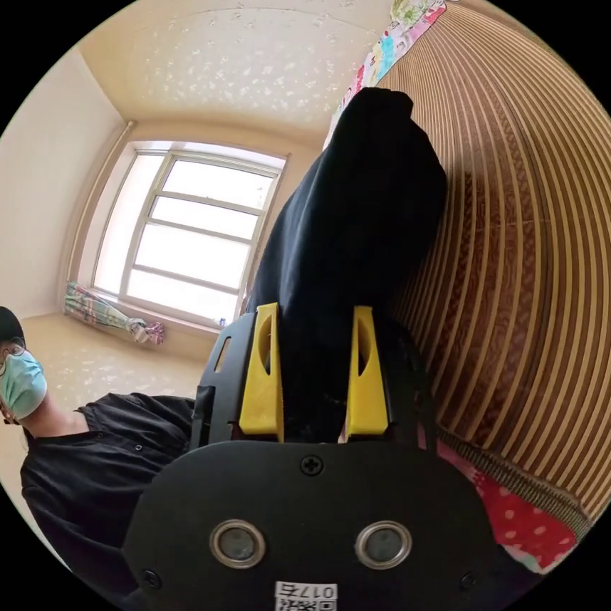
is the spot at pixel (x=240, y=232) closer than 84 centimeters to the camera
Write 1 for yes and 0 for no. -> 0
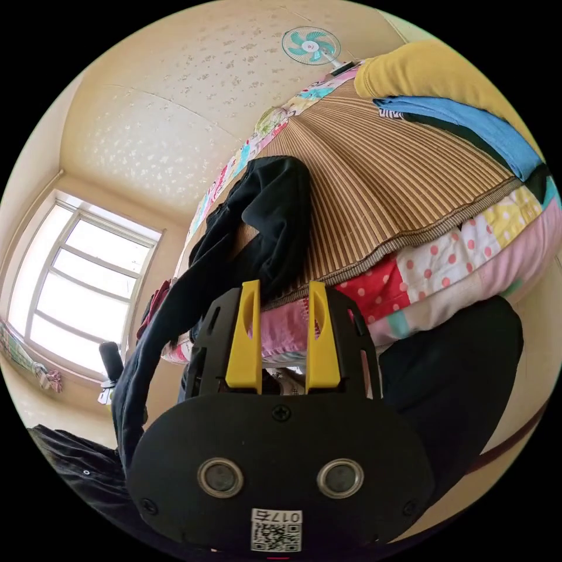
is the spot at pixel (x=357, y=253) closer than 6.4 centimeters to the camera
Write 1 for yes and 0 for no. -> 0
